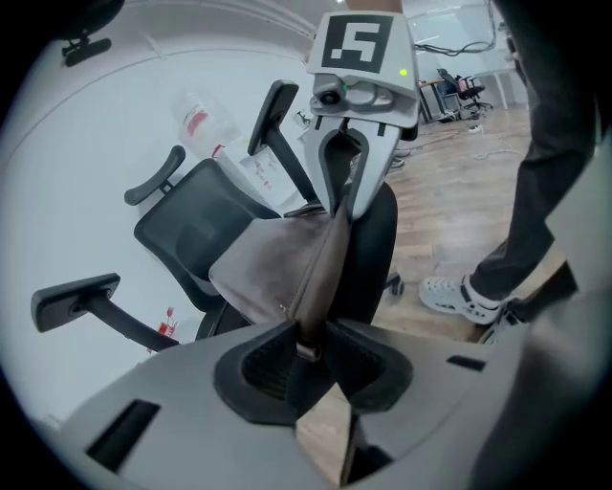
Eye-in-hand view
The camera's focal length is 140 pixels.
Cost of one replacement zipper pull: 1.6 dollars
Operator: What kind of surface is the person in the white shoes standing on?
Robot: a wooden floor
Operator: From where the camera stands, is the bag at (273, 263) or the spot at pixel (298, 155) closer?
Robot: the bag at (273, 263)
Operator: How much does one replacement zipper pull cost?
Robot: 1.6 dollars
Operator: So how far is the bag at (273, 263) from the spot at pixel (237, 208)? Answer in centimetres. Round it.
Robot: 51cm
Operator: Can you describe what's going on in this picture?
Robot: Grippers hold a brownish zippered bag over a black office chair, while a person in dark trousers and white shoes stands nearby.
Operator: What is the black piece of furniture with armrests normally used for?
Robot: sitting on
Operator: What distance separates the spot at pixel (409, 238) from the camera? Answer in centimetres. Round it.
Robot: 66cm
